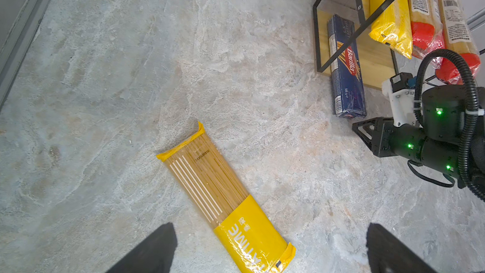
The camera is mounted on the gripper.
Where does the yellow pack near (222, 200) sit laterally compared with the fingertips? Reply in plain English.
Something like 0.083m left.
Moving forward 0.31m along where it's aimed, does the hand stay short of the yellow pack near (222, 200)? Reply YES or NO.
NO
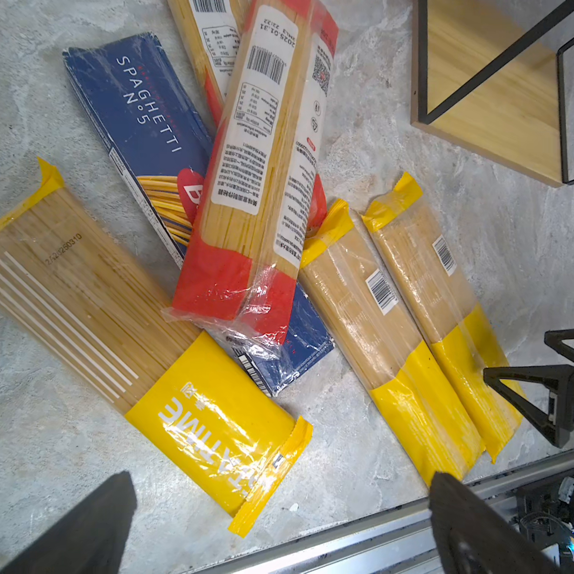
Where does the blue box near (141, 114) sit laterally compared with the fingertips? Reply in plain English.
Something like 0.101m left.
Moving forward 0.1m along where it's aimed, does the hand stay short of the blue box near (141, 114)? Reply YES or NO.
YES
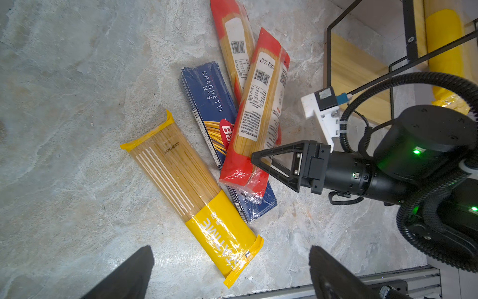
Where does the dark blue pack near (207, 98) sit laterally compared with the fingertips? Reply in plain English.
Something like 0.044m left.
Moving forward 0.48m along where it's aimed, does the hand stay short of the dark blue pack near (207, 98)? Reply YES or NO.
NO
